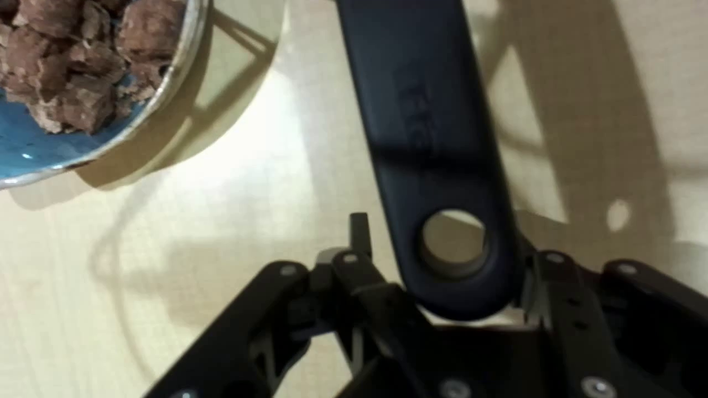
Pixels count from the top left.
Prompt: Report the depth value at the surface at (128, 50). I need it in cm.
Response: 19.2 cm

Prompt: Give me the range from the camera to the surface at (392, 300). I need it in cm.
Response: 9.8 cm

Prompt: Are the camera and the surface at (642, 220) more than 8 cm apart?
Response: yes

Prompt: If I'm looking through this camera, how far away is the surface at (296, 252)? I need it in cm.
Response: 21.1 cm

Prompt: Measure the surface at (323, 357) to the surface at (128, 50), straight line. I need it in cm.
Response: 18.0 cm

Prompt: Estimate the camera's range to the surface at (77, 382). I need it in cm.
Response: 26.8 cm

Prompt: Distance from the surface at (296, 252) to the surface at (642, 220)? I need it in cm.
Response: 15.5 cm

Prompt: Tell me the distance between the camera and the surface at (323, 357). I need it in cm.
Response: 21.3 cm

